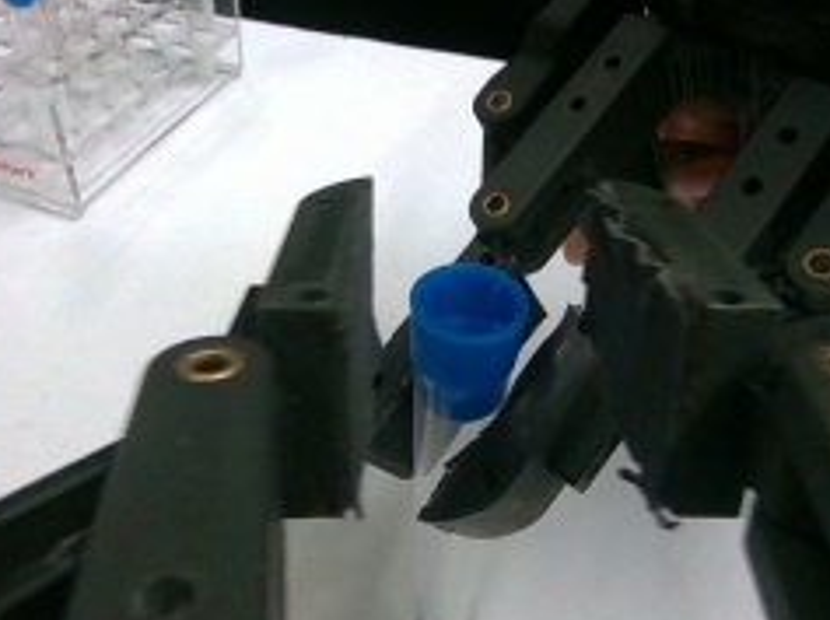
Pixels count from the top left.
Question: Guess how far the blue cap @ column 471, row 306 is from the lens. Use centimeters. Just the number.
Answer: 11.6

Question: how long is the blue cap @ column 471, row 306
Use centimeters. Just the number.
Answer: 2.3

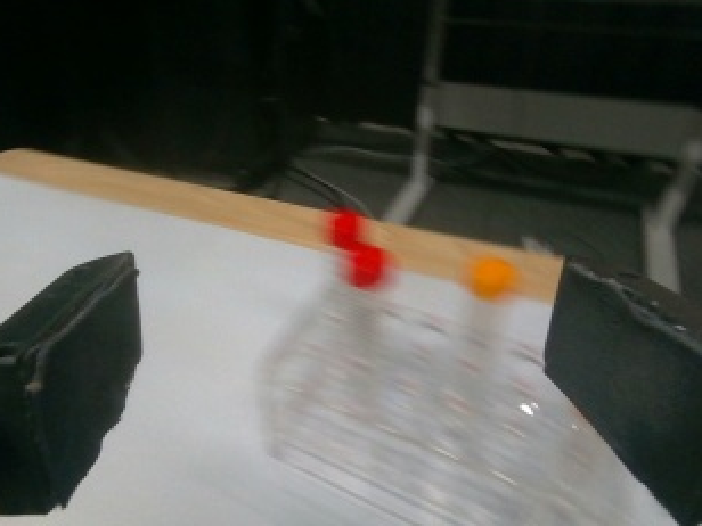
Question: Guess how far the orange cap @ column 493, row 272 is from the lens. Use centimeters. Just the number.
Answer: 21.4

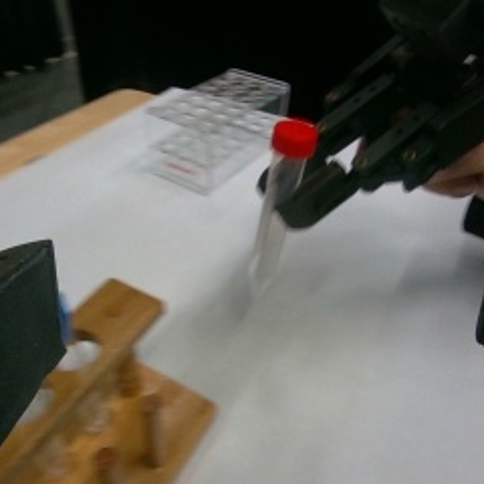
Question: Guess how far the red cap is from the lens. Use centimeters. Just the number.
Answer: 20.1

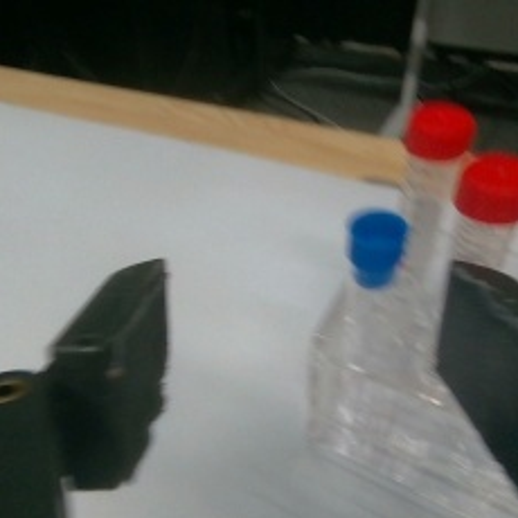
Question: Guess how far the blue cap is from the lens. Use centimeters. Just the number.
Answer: 13.5

